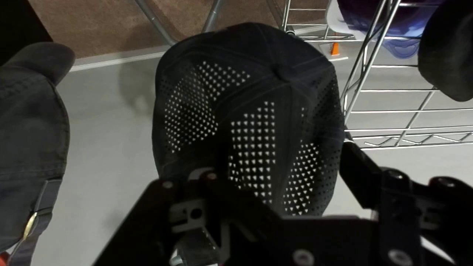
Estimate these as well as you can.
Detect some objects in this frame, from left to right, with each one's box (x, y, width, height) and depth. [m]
1. black cap: [0, 42, 74, 211]; 0.229 m
2. gray metal pole: [135, 0, 42, 46]; 0.923 m
3. gray metal pole: [202, 0, 23, 33]; 0.939 m
4. orange traffic cone: [331, 42, 9, 14]; 1.041 m
5. black cap: [418, 0, 55, 102]; 0.229 m

